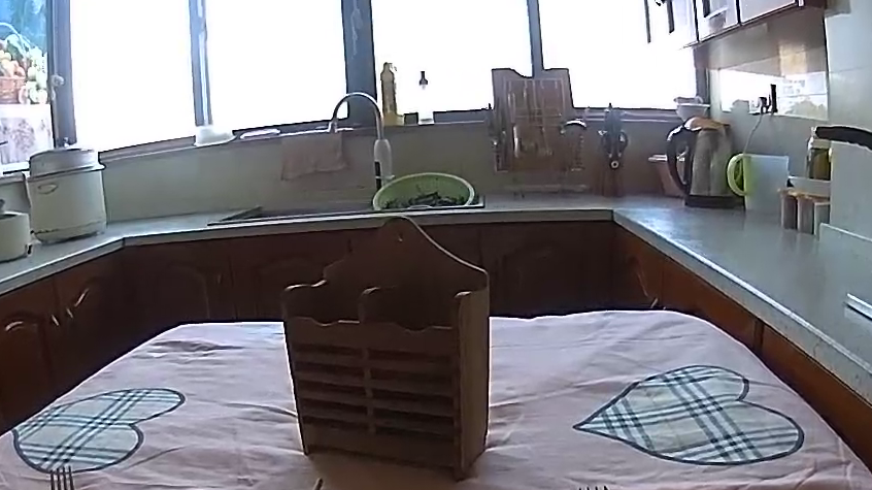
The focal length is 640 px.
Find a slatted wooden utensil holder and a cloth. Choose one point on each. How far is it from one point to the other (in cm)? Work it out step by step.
Slatted wooden utensil holder: at (390, 340), depth ≈ 46.2 cm
Cloth: at (652, 406), depth ≈ 55.3 cm
Offset across the image ≈ 24.7 cm
Depth offset = 55.3 - 46.2 = 9.1 cm
Total distance = sqrt(offset across the image^2 + depth offset^2) = sqrt(24.7^2 + 9.1^2) = 26.3 cm
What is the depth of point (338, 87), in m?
2.328
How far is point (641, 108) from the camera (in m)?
2.165
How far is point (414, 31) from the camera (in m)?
2.229
